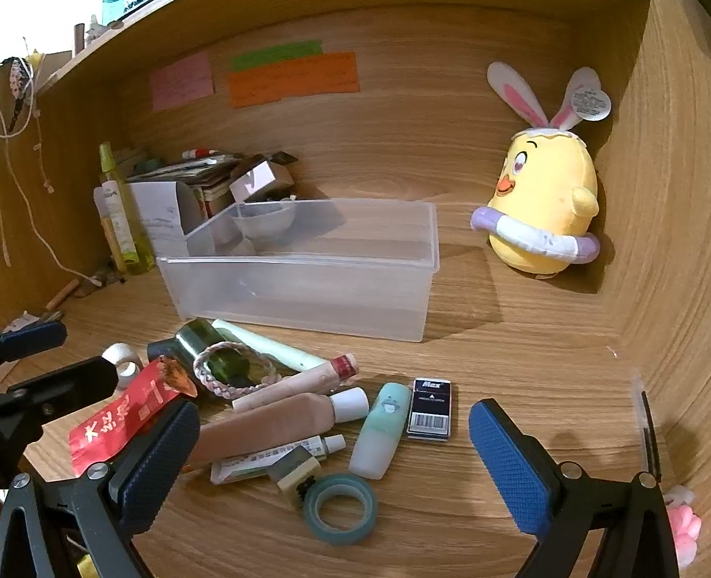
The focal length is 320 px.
how much farther is the spot at (207, 234) compared to the spot at (266, 343) -> approx. 9.9 centimetres
how much farther is the spot at (599, 321) compared to the spot at (186, 388) -> approx. 7.0 centimetres
how much farther is the spot at (551, 134) compared to the spot at (249, 391) -> approx. 8.3 centimetres
Tell me the distance from the viewpoint to the spot at (604, 257). -> approx. 29.7 centimetres
Length of the straight line joining the spot at (207, 234) and the spot at (551, 134)? -> approx. 41.1 centimetres
